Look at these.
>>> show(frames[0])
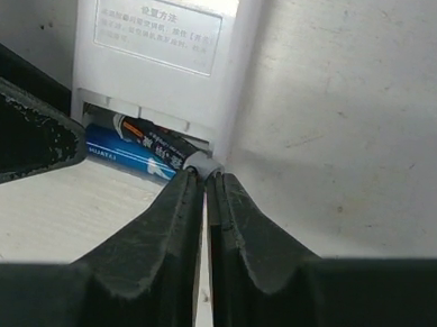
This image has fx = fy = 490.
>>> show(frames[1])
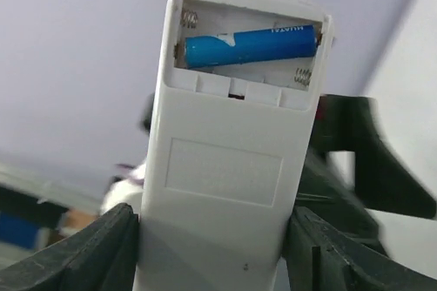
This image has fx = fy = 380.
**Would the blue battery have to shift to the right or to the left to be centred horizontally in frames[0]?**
right

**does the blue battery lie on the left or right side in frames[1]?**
right

